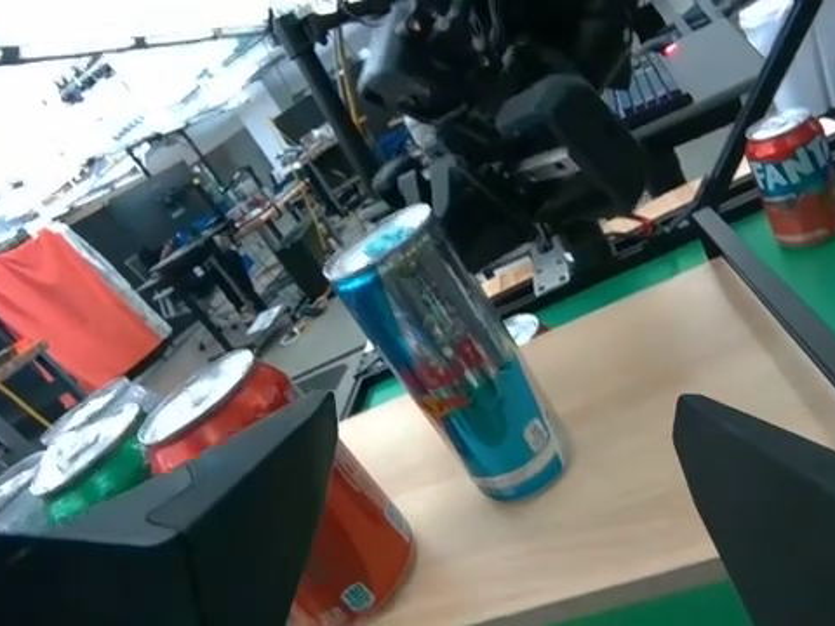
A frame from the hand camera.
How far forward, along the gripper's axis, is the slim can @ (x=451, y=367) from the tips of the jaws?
The forward distance from the fingertips along the approach axis to the slim can @ (x=451, y=367) is 11.2 cm.
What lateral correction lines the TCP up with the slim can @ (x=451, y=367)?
The lateral shift required before the jaws line up with the slim can @ (x=451, y=367) is 1.2 cm left.
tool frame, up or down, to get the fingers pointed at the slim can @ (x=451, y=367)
To aim directly at the slim can @ (x=451, y=367), the end effector must shift, in its own frame, down.
